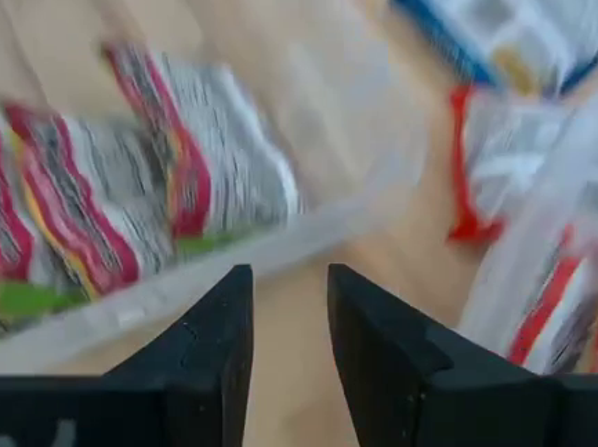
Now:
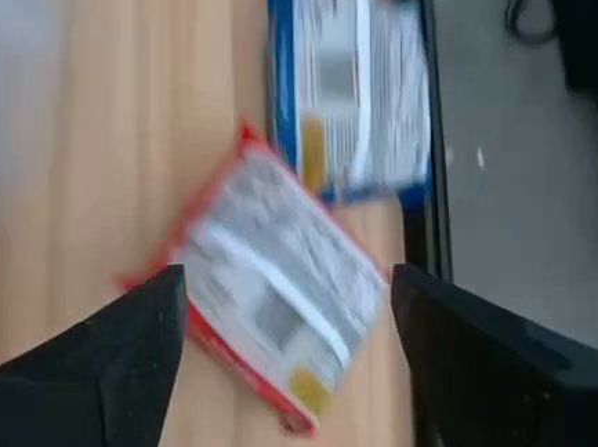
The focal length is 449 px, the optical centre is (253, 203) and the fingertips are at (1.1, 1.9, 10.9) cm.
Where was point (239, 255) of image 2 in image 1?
[515, 171]
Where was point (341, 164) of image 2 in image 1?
[549, 61]
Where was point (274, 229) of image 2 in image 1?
[527, 140]
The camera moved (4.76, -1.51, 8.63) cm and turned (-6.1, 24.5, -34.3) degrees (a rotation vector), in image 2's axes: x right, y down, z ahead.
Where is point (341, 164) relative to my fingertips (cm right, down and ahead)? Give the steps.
In image 1: (549, 61)
Lens distortion: too large to triangulate
Depth ≈ 26.8 cm
Right of the camera = (x - centre x) × depth / focal length = (341 - 253) × 26.8 / 449 = 5.3 cm
Down from the camera = (y - centre y) × depth / focal length = (164 - 203) × 26.8 / 449 = -2.3 cm
From the fingertips = (right, down, depth) - fingertips = (5.3, -2.3, 26.8) - (1.1, 1.9, 10.9) = (4.2, -4.2, 15.9) cm
Between the fingers? no
